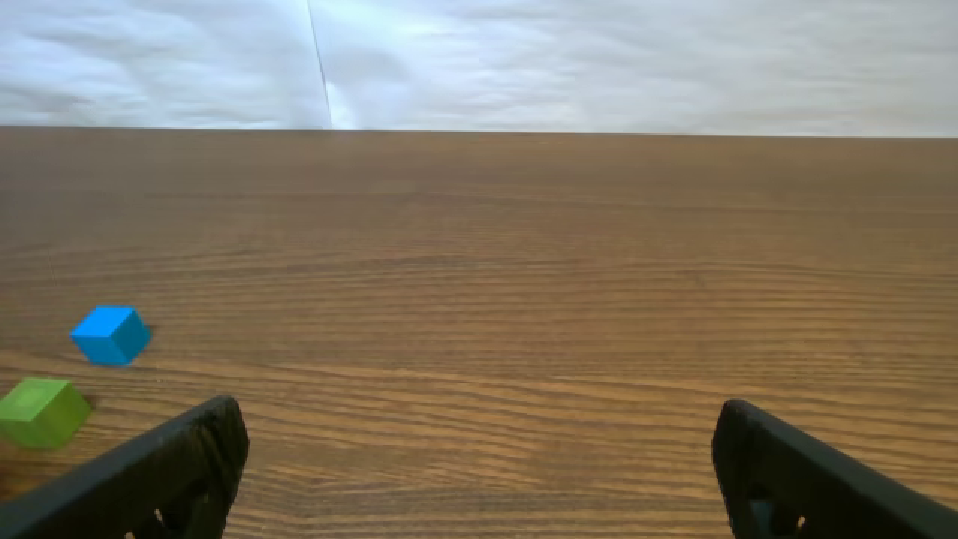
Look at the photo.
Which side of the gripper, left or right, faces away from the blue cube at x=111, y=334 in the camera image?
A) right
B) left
A) right
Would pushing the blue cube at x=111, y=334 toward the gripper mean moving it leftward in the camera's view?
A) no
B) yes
A) no
